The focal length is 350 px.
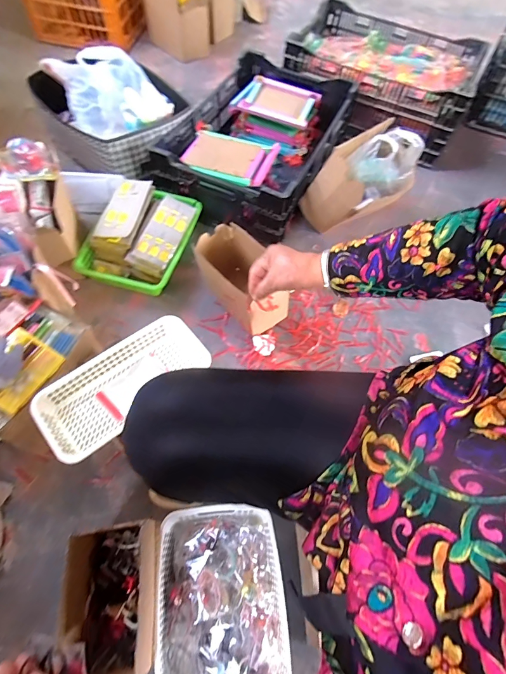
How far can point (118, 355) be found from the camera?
1.980ft

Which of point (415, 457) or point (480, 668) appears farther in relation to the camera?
point (415, 457)

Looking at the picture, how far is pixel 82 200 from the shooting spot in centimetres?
103.4

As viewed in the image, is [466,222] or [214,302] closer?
[466,222]

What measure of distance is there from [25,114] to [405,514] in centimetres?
174.4

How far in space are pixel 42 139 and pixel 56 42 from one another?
686mm

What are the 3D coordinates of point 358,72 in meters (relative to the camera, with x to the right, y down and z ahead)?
(0.345, -0.863, 1.174)

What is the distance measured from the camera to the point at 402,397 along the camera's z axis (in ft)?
0.82

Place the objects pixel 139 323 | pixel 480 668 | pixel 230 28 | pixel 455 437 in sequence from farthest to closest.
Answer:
pixel 230 28 > pixel 139 323 > pixel 455 437 > pixel 480 668

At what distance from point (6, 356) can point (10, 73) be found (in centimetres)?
155.3

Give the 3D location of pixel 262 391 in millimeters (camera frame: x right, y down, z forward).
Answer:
(10, 58, 365)

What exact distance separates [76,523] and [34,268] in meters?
0.50

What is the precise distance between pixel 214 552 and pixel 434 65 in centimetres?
165.1

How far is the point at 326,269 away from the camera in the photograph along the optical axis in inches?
17.52

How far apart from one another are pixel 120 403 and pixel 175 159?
0.67 metres

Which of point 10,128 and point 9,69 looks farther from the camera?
point 9,69

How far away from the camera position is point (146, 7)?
1.57 meters

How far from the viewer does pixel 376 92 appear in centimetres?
119.0

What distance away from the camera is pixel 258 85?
46.96 inches

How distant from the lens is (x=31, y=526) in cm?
65.5

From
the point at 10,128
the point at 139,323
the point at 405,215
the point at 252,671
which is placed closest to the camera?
the point at 252,671

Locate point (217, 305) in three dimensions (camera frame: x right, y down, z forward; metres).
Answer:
(-0.092, -0.082, 0.922)

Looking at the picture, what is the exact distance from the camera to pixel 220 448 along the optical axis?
0.33 m
